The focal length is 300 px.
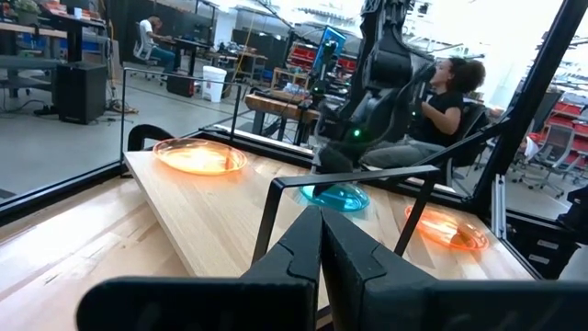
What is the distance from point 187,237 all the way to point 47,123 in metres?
3.467

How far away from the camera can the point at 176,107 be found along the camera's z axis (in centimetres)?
432.4

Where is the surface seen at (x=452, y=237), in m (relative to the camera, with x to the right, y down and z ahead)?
(0.300, 0.134, 0.567)

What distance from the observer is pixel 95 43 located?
3.712 meters

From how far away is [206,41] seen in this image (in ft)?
15.102

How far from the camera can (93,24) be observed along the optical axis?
3460mm

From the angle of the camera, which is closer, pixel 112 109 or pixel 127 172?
pixel 127 172

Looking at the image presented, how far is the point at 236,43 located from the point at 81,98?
2384 mm

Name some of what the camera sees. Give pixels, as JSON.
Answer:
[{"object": "person", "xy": [449, 92]}]

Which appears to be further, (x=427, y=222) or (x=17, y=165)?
(x=17, y=165)

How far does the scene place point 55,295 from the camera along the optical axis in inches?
10.79

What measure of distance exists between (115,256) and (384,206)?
504 millimetres

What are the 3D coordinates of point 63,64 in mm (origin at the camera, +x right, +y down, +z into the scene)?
(-2257, -1001, 2859)

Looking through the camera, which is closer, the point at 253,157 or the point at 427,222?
the point at 427,222

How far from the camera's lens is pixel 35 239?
0.331 m

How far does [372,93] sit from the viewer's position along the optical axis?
47.9 cm

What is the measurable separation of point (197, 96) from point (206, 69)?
1.619 feet

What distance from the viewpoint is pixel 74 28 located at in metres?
3.310
